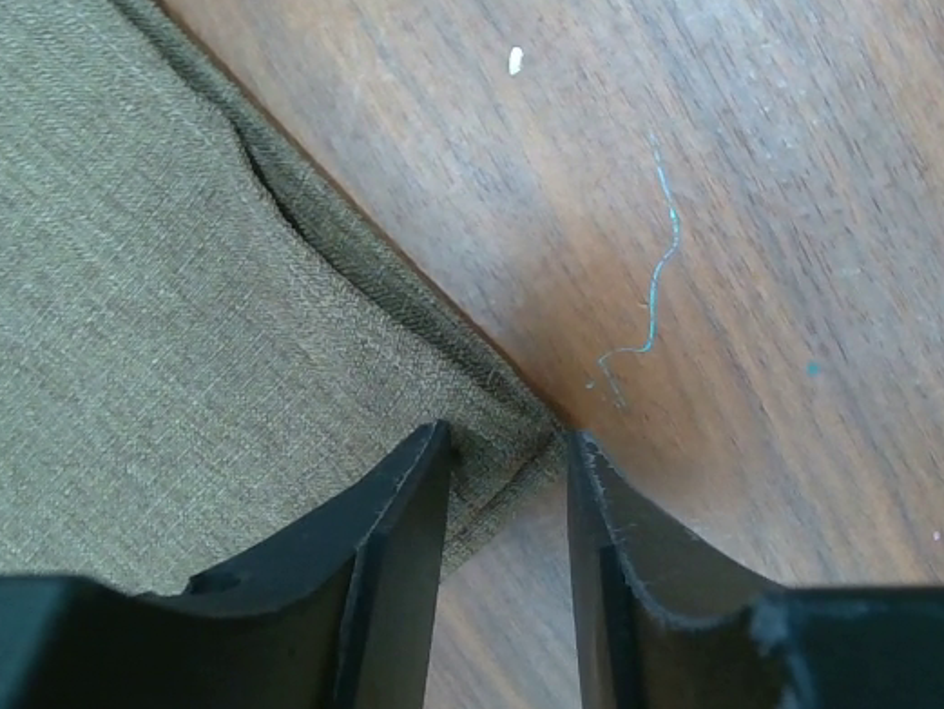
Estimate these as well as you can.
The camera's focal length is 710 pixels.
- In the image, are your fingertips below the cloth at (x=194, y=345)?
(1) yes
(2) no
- (1)
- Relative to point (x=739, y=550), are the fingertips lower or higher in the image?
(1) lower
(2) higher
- (2)
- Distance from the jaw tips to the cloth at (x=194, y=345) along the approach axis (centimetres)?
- 2.9 cm.
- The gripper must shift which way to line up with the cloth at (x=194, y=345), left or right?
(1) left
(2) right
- (1)
